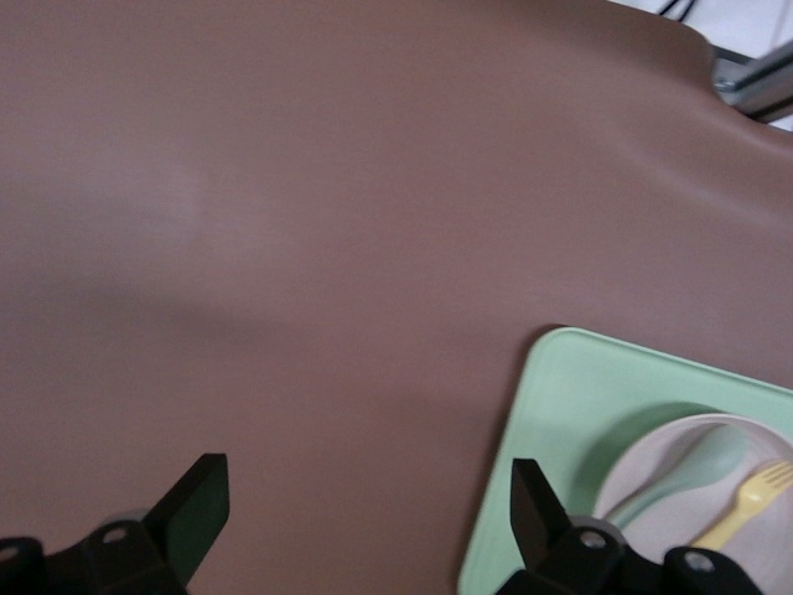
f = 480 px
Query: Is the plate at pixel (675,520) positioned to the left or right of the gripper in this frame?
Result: right
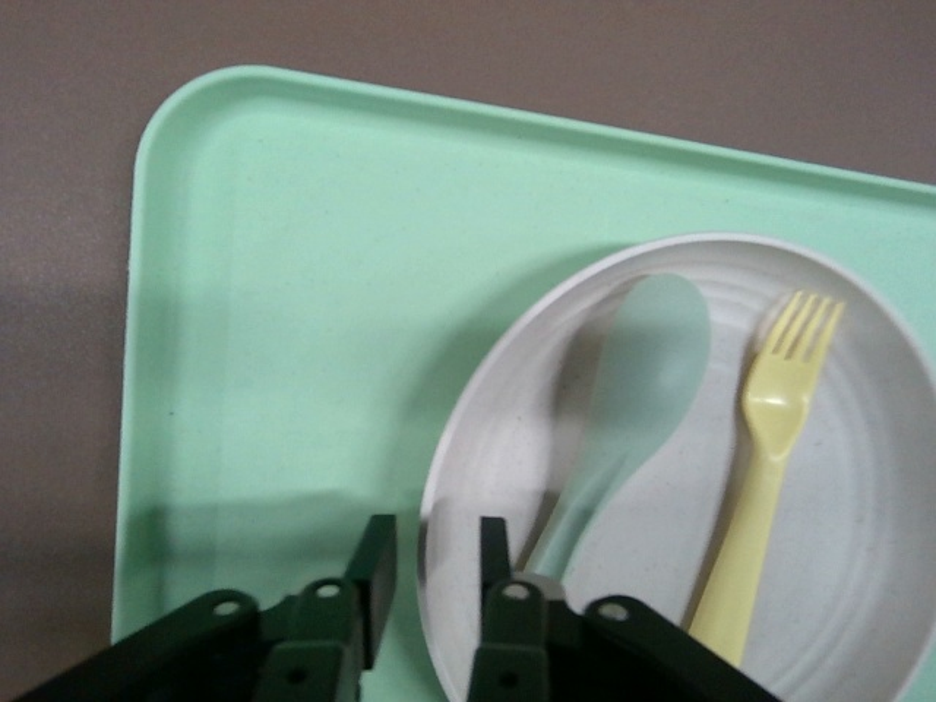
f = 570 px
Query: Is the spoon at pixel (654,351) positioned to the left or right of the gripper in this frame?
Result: right
